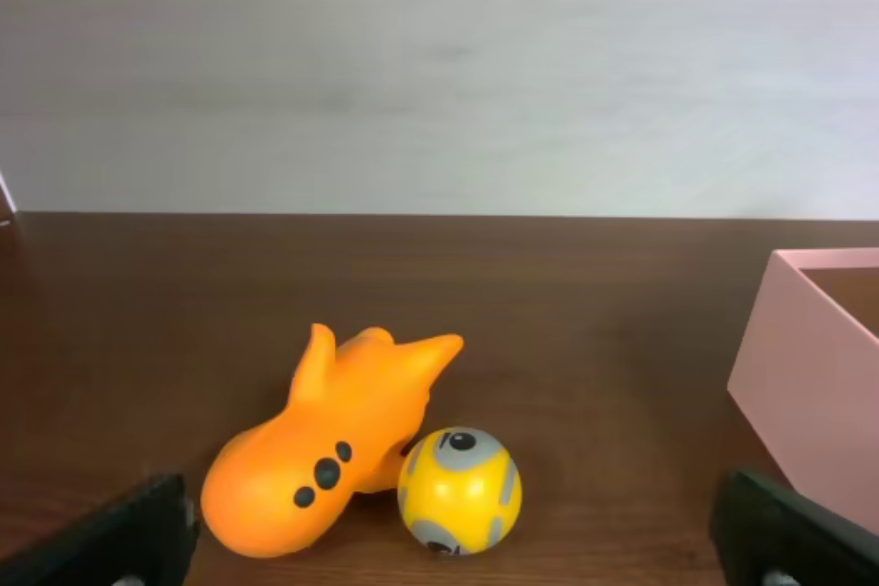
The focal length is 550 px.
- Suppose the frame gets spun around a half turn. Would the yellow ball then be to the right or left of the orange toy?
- Left.
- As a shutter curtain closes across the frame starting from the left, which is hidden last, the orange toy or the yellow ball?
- The yellow ball.
